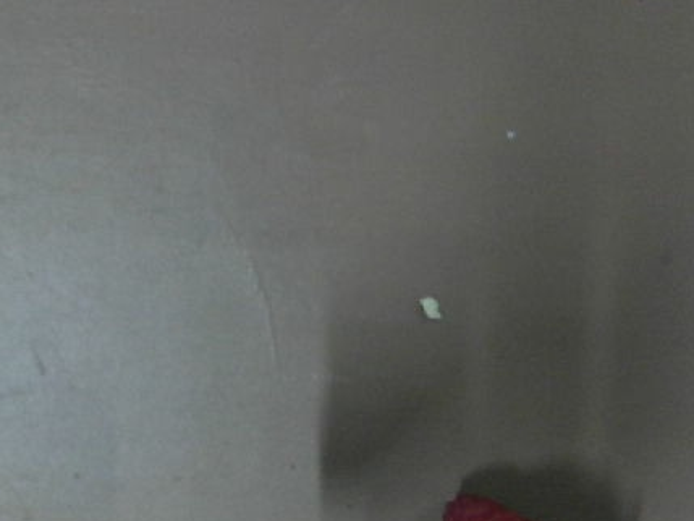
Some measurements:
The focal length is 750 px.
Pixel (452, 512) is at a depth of 166mm.
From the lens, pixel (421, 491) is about 172mm away.
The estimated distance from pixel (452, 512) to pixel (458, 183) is 73mm.
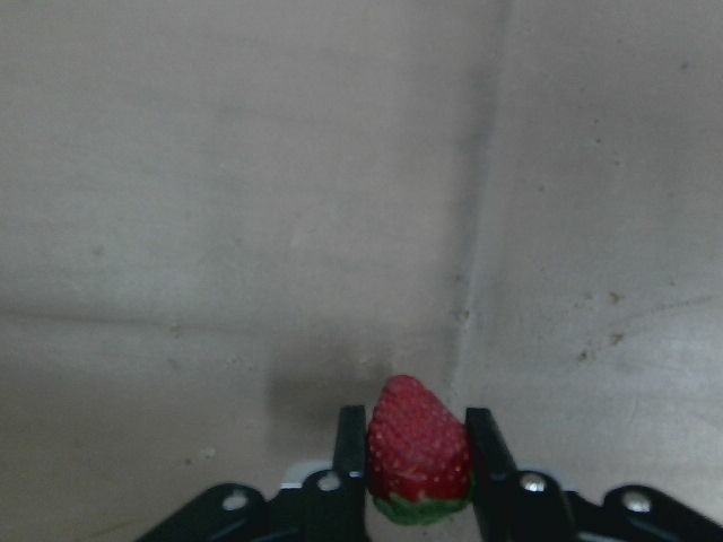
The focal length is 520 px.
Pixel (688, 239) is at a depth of 178mm.
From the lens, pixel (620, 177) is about 172mm away.
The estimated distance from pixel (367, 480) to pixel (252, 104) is 110mm.
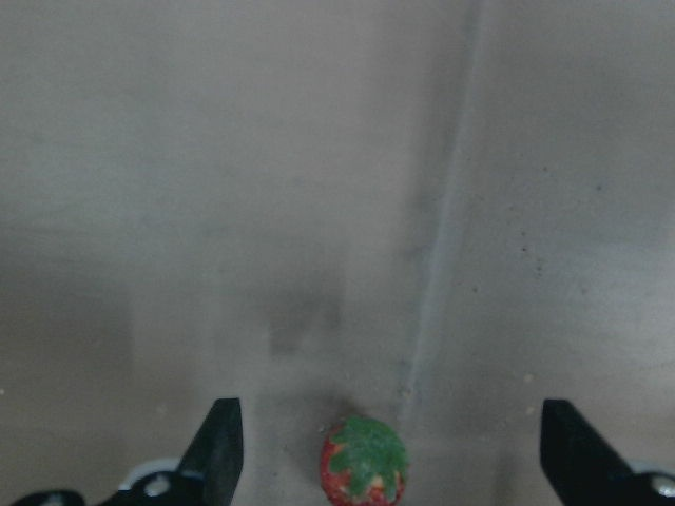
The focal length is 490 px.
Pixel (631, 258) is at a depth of 198mm.
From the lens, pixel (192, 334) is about 171mm away.
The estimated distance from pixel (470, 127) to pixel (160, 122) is 108mm.
